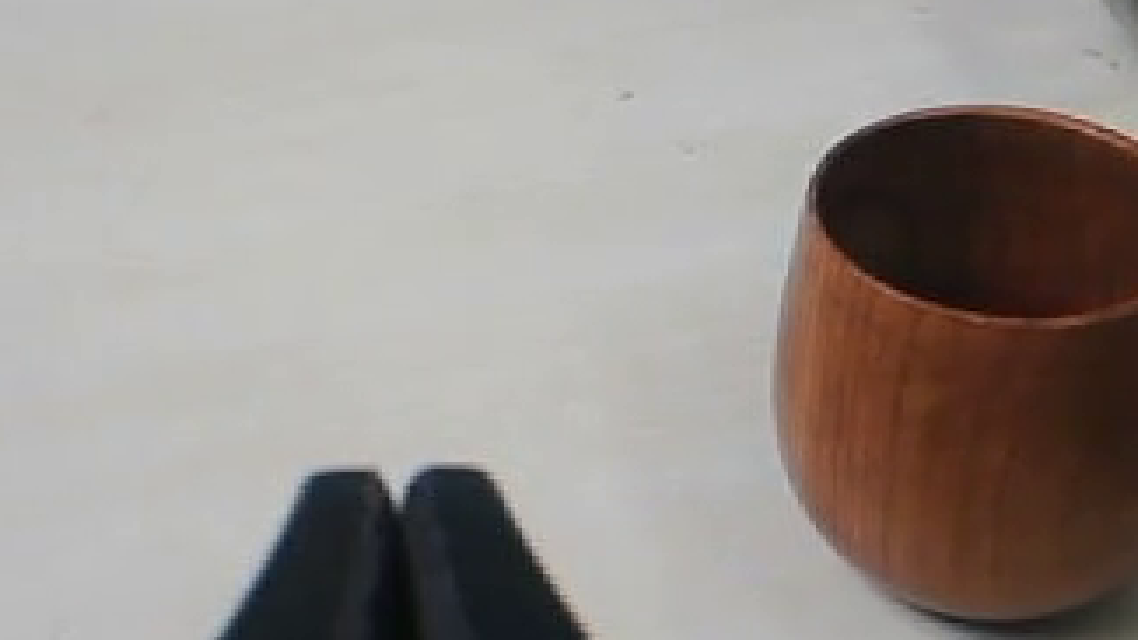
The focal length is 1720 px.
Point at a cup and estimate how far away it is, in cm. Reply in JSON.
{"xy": [992, 375], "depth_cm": 28.1}
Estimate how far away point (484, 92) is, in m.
0.502
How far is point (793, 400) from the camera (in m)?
0.323
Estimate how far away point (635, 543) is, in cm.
35.0
